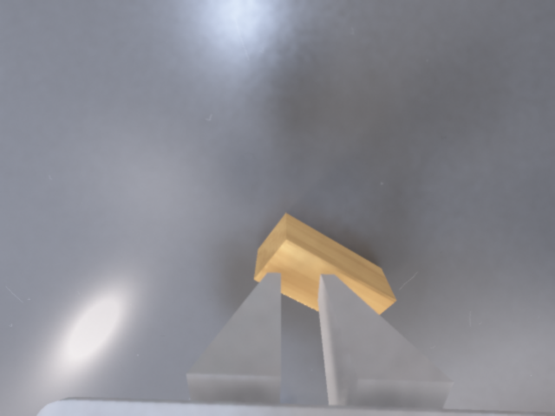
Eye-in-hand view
Question: Estimate the camera's range to the point at (133, 313). Measure in cm.
Answer: about 18.3 cm

Question: Estimate the camera's range to the point at (428, 312). Measure in cm.
Answer: about 17.7 cm

Question: Estimate the camera's range to the block at pixel (314, 258). Measure in cm.
Answer: about 12.5 cm

Question: Estimate the camera's range to the point at (45, 320). Measure in cm.
Answer: about 18.8 cm

Question: Estimate the camera's range to the point at (285, 293). Measure in cm.
Answer: about 13.5 cm

